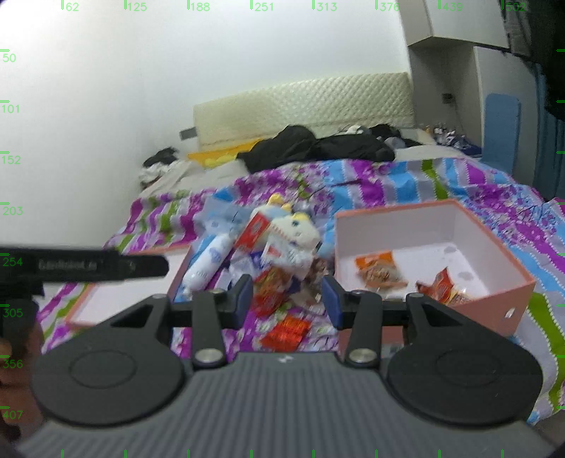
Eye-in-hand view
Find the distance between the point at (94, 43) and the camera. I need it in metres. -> 1.24 m
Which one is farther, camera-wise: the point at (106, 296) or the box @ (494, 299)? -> the point at (106, 296)
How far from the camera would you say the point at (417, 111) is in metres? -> 1.88 m
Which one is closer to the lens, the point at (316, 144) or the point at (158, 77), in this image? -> the point at (316, 144)
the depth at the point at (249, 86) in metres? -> 1.99 m
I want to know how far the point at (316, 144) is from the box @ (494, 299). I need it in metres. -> 1.00 m
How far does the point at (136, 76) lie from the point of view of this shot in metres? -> 1.87 m
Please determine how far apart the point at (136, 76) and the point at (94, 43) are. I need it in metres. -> 0.64 m
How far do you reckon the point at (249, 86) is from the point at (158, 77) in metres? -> 0.91 m
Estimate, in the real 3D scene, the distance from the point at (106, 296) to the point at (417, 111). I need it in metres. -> 2.34 m
